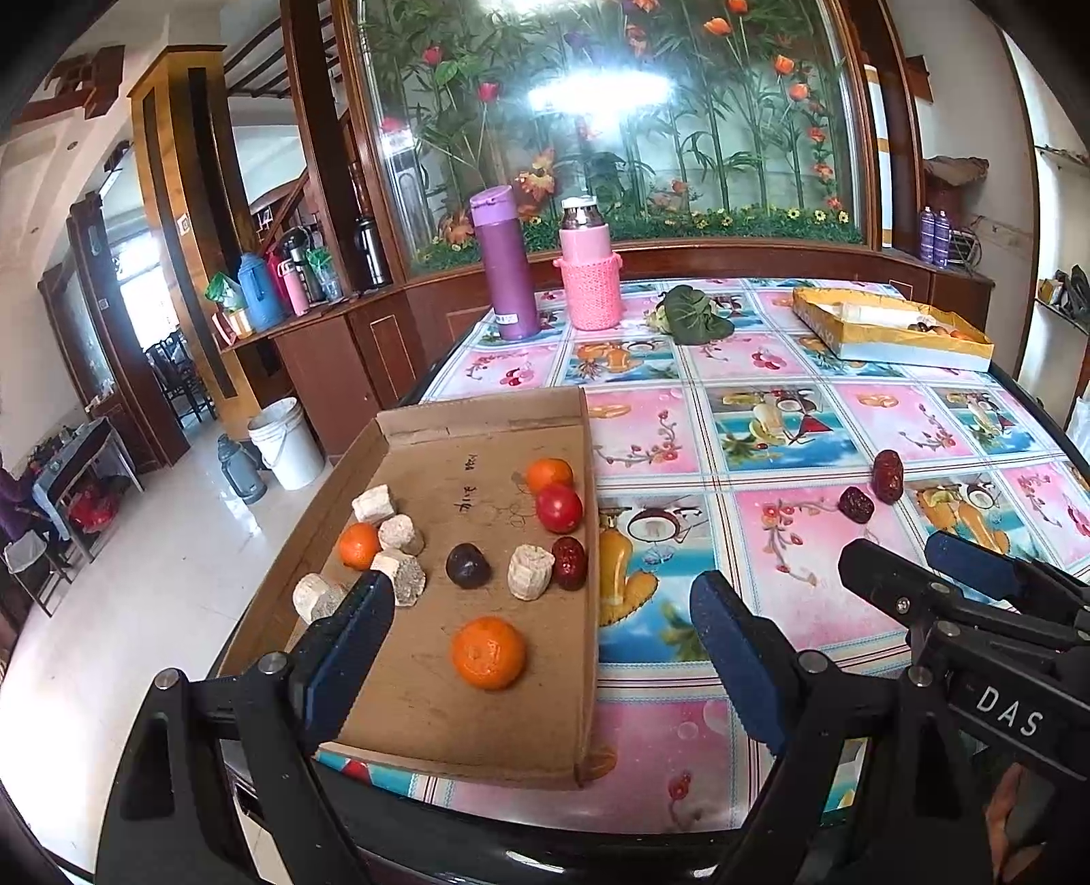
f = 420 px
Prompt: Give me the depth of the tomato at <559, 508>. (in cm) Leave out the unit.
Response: 25.7

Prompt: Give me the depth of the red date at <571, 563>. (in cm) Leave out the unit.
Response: 22.5

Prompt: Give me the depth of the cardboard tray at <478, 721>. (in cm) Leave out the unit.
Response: 17.2

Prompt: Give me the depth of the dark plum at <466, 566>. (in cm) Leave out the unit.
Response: 23.4

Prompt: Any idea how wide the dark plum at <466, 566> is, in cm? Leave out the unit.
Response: 2.8

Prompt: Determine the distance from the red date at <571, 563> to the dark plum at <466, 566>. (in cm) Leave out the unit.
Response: 6.0

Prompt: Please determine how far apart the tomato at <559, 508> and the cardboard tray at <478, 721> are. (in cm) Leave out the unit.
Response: 13.5

